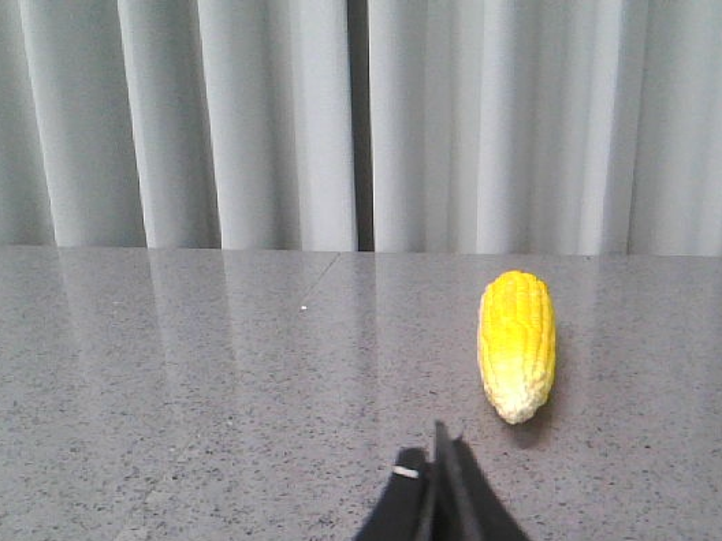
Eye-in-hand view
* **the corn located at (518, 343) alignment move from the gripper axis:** 48 mm to the right, 79 mm down
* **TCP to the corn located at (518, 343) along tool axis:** 253 mm
